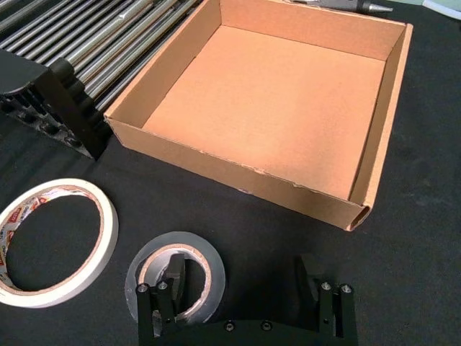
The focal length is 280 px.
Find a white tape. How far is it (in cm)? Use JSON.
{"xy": [42, 194], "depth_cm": 21.9}
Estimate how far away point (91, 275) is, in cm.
18.5
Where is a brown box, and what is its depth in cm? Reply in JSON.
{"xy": [268, 97], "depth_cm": 27.0}
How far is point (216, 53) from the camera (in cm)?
31.0
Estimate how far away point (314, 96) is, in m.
0.268
